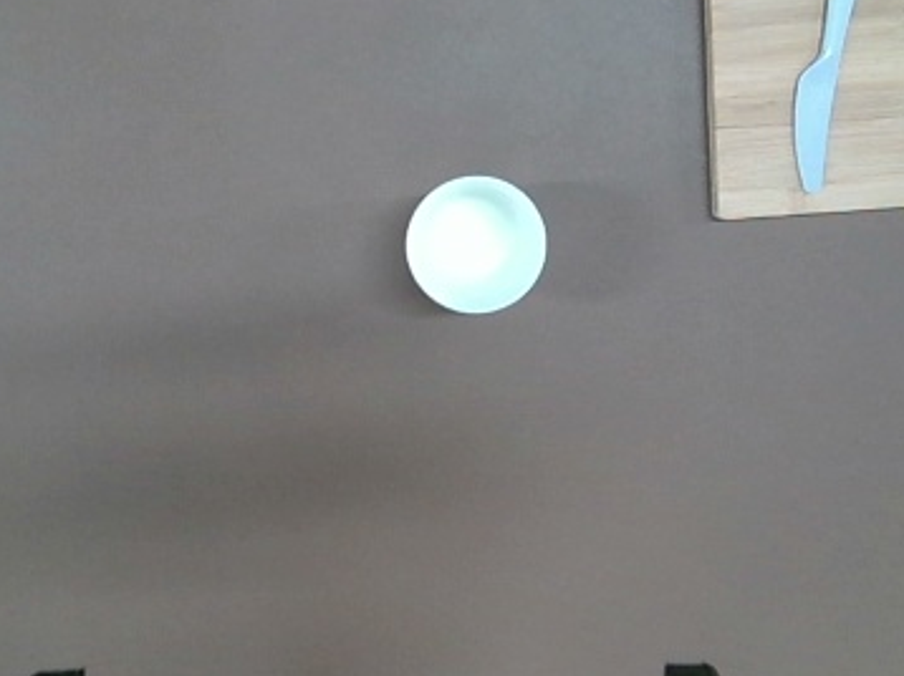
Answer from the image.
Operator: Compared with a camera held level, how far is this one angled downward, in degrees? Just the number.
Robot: 80
